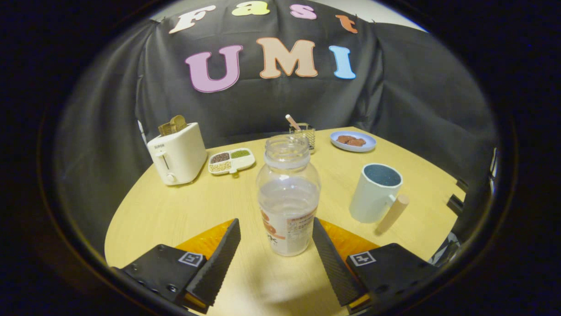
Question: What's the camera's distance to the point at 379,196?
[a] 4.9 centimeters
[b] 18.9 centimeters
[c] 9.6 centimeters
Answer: b

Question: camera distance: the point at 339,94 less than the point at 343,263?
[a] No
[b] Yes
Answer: a

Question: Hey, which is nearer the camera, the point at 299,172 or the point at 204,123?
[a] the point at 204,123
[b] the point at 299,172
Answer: b

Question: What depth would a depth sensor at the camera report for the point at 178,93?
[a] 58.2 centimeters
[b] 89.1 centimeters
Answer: a

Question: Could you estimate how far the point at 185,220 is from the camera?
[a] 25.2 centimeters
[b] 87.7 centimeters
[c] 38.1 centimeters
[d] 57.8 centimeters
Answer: a

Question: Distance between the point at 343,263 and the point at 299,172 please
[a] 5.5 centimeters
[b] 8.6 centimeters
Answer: b

